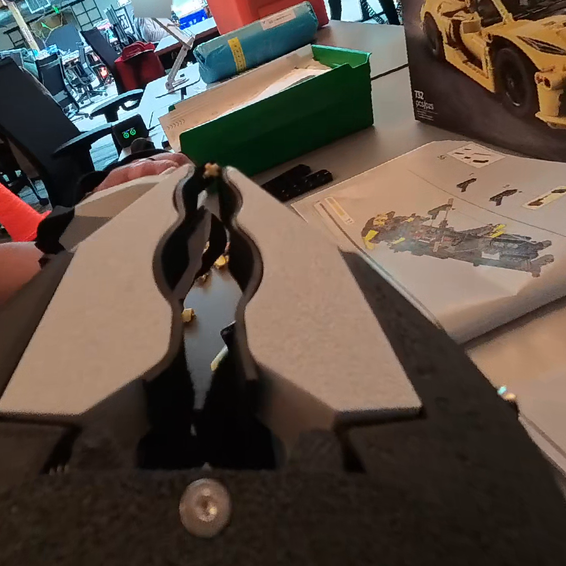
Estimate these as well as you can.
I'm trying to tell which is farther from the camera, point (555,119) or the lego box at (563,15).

Point (555,119).

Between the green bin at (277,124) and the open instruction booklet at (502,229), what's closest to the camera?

The open instruction booklet.

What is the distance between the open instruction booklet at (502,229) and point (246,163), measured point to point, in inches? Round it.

14 inches.

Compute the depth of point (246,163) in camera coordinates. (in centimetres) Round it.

59 centimetres.

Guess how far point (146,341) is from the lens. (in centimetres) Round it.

7 centimetres.

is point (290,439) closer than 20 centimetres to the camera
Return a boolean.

True

